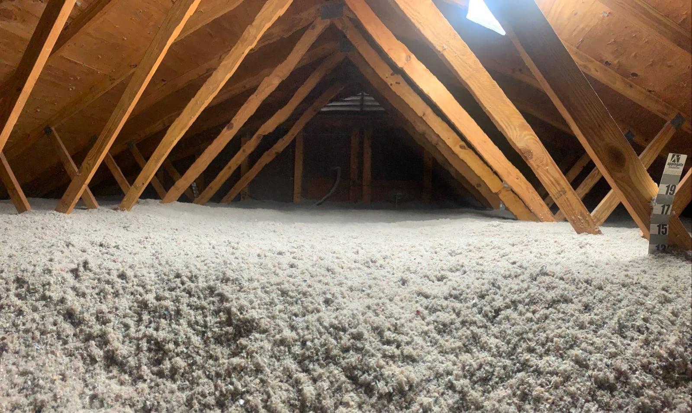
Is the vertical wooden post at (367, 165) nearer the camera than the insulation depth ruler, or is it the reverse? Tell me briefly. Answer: Closer: the insulation depth ruler
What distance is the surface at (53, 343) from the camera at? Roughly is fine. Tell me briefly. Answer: Depth: 112 centimeters.
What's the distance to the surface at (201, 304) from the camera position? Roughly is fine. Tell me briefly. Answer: Roughly 123 centimeters.
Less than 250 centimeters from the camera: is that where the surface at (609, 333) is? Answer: yes
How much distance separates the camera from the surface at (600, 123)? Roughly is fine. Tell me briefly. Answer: Approximately 118 centimeters.
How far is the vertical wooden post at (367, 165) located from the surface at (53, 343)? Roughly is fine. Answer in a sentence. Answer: I get 386 centimeters.
